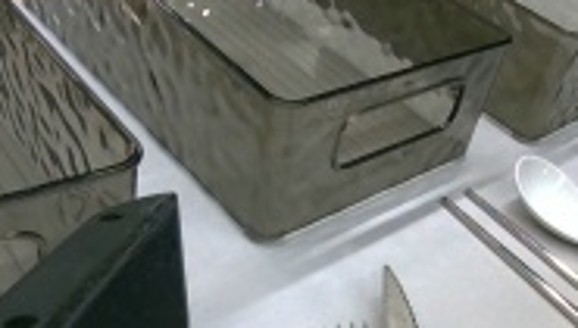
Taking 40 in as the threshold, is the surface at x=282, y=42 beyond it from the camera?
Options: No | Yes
No
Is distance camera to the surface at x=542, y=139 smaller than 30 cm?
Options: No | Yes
No
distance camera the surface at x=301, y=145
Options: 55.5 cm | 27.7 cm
27.7 cm
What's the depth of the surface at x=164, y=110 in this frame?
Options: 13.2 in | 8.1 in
13.2 in
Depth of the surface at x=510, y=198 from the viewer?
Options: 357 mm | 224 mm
357 mm
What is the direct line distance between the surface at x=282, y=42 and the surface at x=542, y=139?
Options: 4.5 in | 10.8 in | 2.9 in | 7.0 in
7.0 in
